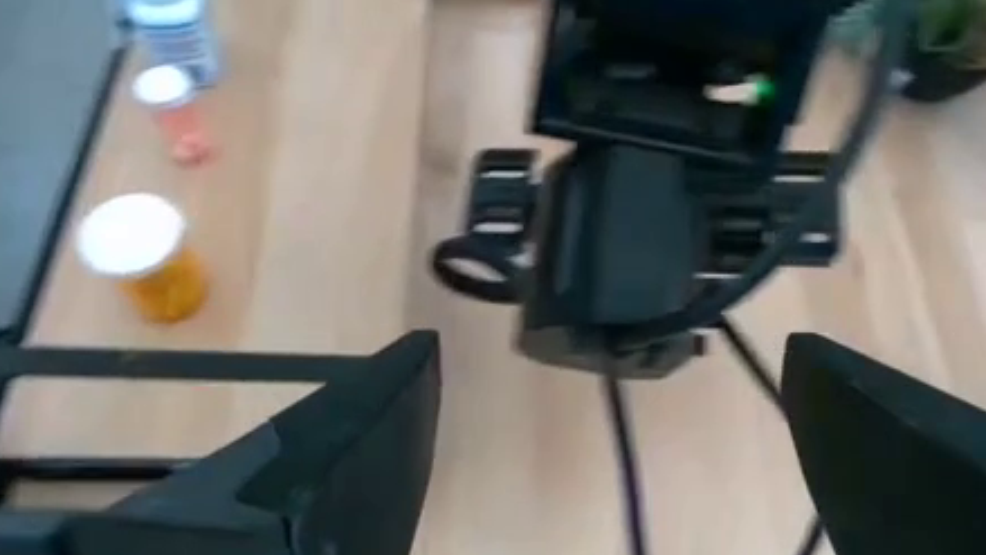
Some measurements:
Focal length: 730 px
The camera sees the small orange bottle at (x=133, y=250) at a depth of 0.34 m.
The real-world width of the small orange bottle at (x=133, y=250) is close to 0.04 m.
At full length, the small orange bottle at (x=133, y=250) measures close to 0.07 m.
